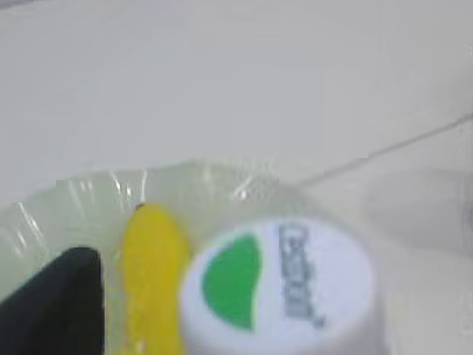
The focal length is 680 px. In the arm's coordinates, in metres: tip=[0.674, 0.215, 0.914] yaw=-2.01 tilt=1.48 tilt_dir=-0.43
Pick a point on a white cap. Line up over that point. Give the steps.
White cap: at (278, 290)
Where the gripper would land: (294, 292)
Error right in the picture ≈ -0.003 m
Error up in the picture ≈ -0.013 m
Picture right, in the arm's axes = (cos(yaw), sin(yaw)) = (cos(-2.01), sin(-2.01)) = (-0.425, -0.905)
Picture up, in the arm's axes = (-sin(yaw), cos(yaw)) = (0.905, -0.425)
Move = error right * picture right + error up * picture up = -0.003 * (-0.425, -0.905) + (-0.013) * (0.905, -0.425) = (-0.010, 0.008) m
New position = tip + move = (0.674, 0.215) + (-0.010, 0.008) = (0.664, 0.223) m
Distance to move = sqrt((-0.010)^2 + 0.008^2) = 0.013 m
Already lined up (within 0.02 m)? 0.013 < 0.02, so yes
